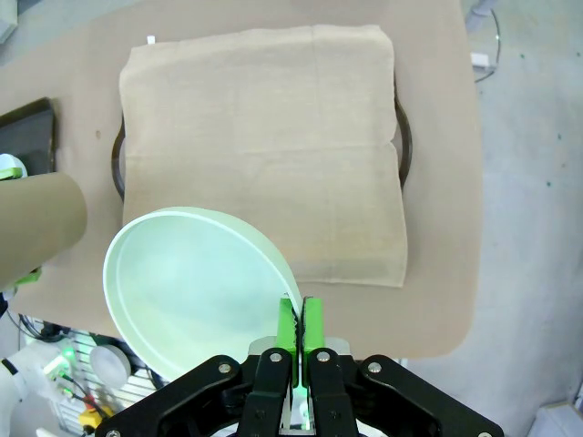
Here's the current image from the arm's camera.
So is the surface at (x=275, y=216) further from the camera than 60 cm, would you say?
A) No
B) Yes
A) No
